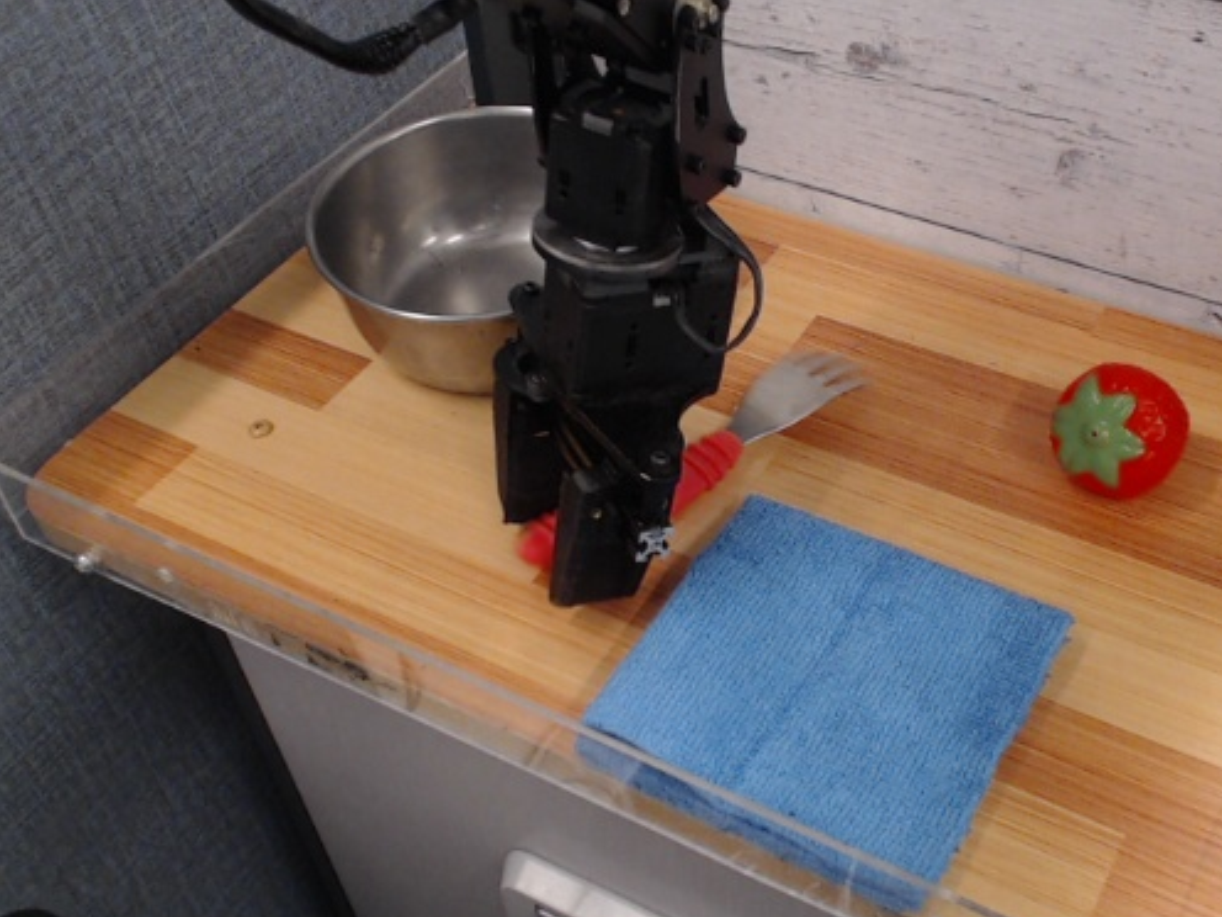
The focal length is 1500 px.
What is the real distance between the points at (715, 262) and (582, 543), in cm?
8.4
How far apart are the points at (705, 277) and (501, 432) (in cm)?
9.1
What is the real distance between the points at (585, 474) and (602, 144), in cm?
8.9
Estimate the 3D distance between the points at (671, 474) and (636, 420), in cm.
2.5
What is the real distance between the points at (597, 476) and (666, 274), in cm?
5.8
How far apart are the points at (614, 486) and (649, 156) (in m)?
0.089
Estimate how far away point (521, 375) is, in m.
0.443
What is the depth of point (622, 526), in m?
0.406
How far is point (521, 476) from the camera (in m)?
0.460
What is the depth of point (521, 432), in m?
0.450
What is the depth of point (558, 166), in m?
0.380
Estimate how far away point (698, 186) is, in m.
0.386
